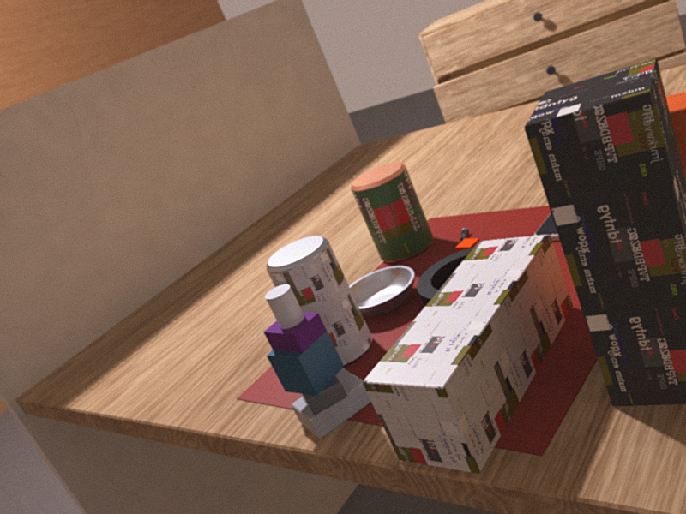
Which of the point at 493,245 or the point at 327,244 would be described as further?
the point at 327,244

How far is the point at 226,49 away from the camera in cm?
129.0

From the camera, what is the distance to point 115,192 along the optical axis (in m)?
1.09

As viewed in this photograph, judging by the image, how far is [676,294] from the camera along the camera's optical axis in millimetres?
390

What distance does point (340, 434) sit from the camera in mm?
548

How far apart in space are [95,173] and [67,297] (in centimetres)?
20.8

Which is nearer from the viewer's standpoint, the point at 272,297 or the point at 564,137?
the point at 564,137

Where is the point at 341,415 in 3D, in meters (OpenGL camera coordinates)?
(-0.001, -0.136, -0.558)

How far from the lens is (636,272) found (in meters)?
0.39

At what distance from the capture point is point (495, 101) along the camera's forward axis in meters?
2.09

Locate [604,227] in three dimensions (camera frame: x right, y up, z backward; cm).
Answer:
(15.6, 1.8, -38.9)

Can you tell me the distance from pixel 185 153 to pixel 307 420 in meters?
0.77

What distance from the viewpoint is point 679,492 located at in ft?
1.21

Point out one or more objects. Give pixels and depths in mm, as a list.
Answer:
- can (322, 293): 613 mm

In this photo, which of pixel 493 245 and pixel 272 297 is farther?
pixel 493 245

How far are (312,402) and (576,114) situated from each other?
311 mm

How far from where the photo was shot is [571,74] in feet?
6.52

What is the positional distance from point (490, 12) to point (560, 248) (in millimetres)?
1592
